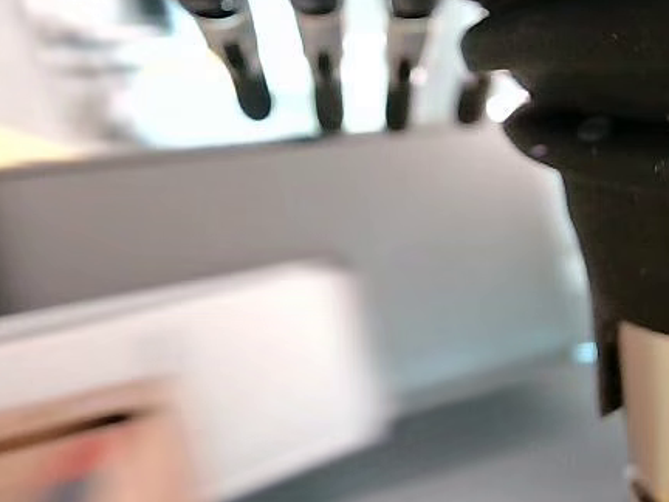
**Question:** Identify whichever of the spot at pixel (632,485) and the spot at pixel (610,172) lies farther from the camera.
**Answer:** The spot at pixel (632,485).

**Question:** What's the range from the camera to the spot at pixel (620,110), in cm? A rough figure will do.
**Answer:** 5 centimetres.

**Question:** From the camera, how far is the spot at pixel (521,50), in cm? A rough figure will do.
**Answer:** 6 centimetres.

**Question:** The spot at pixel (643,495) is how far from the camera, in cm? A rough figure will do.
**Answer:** 8 centimetres.

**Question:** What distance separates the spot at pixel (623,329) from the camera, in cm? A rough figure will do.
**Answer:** 7 centimetres.

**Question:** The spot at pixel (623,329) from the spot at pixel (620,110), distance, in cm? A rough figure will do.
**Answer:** 3 centimetres.

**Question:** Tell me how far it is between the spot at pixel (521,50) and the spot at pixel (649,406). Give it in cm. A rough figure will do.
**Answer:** 6 centimetres.

